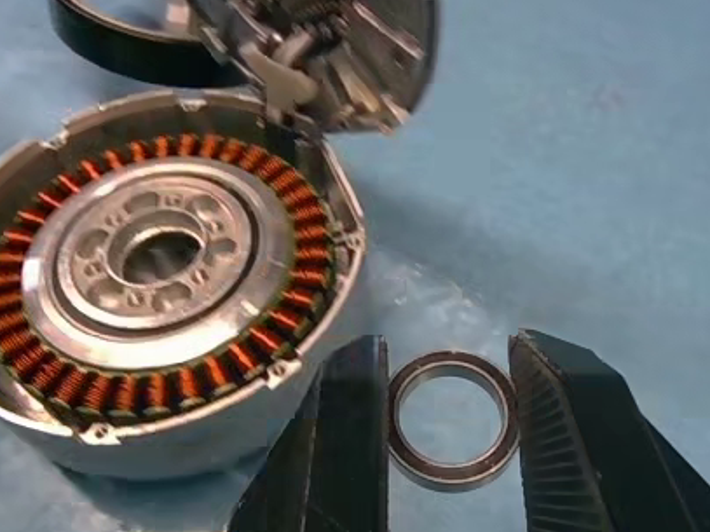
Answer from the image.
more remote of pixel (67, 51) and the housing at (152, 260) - pixel (67, 51)
